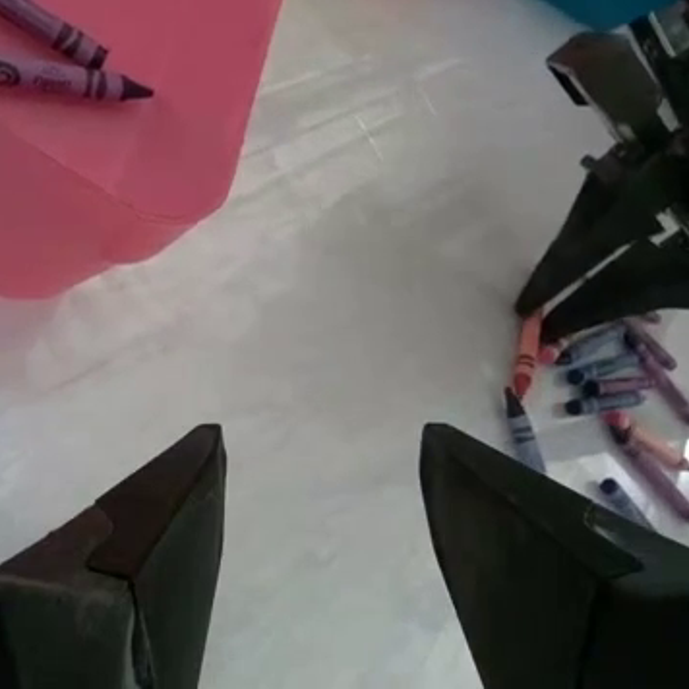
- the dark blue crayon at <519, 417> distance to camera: 285 mm.
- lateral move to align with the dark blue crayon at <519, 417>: Right by 105 mm.
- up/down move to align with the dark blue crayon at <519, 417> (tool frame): Down by 73 mm.
